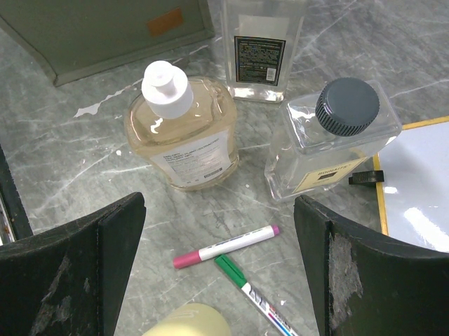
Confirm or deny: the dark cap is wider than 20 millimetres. yep
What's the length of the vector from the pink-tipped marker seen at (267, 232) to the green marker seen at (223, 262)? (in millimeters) 58
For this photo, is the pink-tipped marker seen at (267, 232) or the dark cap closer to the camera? dark cap
